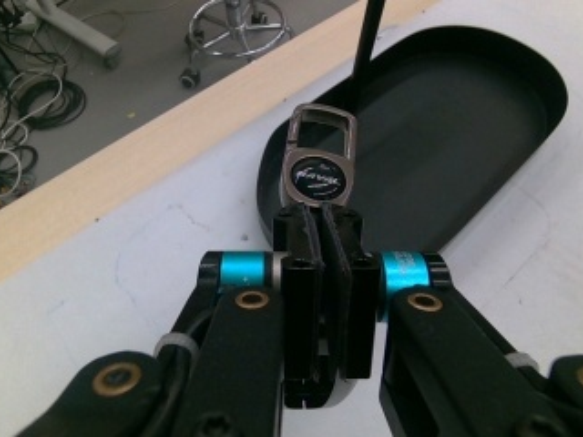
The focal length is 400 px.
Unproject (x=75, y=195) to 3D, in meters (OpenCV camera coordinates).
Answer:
(-0.195, -0.021, 0.349)

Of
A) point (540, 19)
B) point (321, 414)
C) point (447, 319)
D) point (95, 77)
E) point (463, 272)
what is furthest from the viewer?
point (95, 77)

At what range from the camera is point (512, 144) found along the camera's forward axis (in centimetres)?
34.2

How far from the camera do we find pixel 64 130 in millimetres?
1214

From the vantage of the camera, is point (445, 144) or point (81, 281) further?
point (445, 144)

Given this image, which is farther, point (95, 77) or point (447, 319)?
point (95, 77)

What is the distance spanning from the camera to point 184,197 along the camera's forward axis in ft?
1.059

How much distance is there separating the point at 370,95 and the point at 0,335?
1.172 feet

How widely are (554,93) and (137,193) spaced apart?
1.205ft

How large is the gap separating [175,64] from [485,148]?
4.098 ft

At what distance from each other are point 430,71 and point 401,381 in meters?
0.378

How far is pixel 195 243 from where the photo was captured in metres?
0.301

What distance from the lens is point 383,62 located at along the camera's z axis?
37.3cm

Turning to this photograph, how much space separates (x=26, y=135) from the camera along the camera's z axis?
1.201 m

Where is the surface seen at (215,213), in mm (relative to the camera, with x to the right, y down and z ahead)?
(-61, -4, 314)

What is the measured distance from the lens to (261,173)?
29.6 cm

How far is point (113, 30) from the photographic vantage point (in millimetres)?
1457
